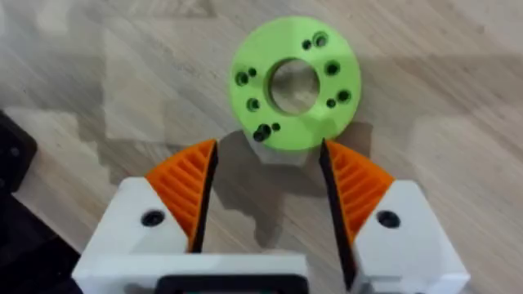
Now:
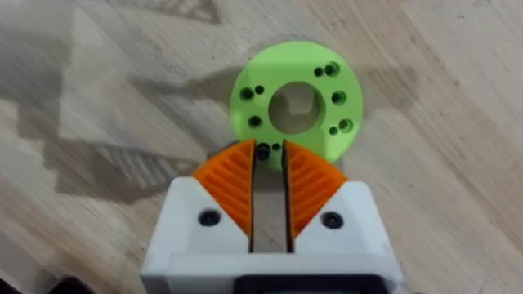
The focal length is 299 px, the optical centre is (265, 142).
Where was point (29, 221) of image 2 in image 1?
[95, 208]
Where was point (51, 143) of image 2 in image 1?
[101, 143]
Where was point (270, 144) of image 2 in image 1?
[270, 125]
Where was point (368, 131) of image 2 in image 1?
[379, 101]
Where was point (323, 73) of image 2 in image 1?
[311, 46]
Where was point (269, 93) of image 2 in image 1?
[261, 74]
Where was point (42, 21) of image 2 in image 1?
[83, 44]
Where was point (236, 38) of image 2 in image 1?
[232, 28]
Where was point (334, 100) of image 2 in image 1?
[330, 73]
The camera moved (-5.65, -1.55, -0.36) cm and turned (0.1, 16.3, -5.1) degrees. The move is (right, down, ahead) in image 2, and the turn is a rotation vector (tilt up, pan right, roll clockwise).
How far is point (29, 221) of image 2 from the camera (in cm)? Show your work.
Match in image 1: (95, 208)
Lens distortion: small
With the camera's turn undone = (95, 208) rotated by (-0.1, -16.3, 5.1) degrees = (-51, 202)
Shift in x = -51 - 29 = -80 px
Pixels from centre = -51 - 265 = -316 px
Depth = (focal length × move right - pixels from centre × move ahead) / shift = (299 × (-5.65) - (-316) × (-0.36)) / (-80) = (-1689.35 - 113.76) / (-80) = -1803.11 / (-80) = 22.5 cm
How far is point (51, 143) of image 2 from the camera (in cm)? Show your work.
Match in image 1: (101, 143)
Lens distortion: small
With the camera's turn undone = (101, 143) rotated by (-0.1, -16.3, 5.1) degrees = (-34, 121)
Shift in x = -34 - 51 = -85 px
Pixels from centre = -34 - 265 = -299 px
Depth = (focal length × move right - pixels from centre × move ahead) / shift = (299 × (-5.65) - (-299) × (-0.36)) / (-85) = (-1689.35 - 107.64) / (-85) = -1796.99 / (-85) = 21.1 cm
